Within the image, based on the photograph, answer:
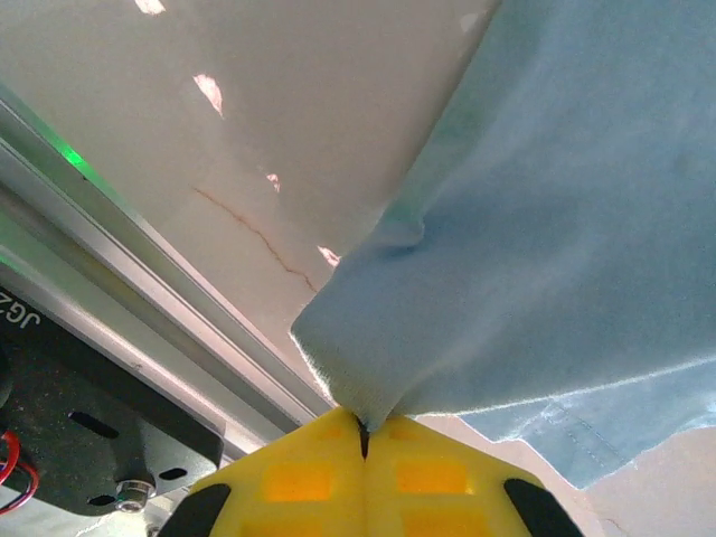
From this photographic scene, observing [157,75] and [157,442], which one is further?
[157,442]

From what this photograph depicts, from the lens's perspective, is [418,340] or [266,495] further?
[418,340]

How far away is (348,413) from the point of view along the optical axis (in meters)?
0.09

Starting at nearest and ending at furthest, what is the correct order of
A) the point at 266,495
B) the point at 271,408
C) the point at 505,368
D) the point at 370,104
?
the point at 266,495 < the point at 370,104 < the point at 505,368 < the point at 271,408

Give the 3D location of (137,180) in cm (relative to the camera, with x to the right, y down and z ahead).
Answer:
(-4.6, -1.8, 9.1)

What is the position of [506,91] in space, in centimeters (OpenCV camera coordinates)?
(2.6, -3.2, 7.8)

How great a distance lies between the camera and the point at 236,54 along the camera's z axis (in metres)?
0.08

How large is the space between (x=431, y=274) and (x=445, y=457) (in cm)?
3.8

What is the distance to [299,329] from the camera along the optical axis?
0.10m

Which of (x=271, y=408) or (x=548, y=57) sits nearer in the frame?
(x=548, y=57)

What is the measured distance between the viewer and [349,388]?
0.289 feet

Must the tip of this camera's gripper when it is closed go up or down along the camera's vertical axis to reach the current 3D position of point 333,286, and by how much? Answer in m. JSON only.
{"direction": "up", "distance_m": 0.031}

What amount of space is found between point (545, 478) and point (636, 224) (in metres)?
0.13

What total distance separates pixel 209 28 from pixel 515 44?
5.2 cm

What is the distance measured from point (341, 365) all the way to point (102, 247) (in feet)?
0.26

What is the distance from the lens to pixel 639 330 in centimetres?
10.8

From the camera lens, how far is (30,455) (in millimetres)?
147

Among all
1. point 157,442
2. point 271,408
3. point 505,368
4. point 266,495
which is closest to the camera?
point 266,495

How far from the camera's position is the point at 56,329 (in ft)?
0.39

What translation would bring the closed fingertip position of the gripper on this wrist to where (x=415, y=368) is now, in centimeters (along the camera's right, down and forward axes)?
(1.1, -1.3, 0.1)

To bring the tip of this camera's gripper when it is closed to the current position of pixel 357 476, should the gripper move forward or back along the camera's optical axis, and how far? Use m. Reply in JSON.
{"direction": "back", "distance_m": 0.029}

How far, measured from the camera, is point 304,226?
0.10 m

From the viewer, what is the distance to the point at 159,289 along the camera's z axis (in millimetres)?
132

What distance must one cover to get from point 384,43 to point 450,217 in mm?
37

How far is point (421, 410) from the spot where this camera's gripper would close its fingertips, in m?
0.01

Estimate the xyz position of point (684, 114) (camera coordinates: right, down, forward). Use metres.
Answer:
(0.062, -0.029, 0.083)
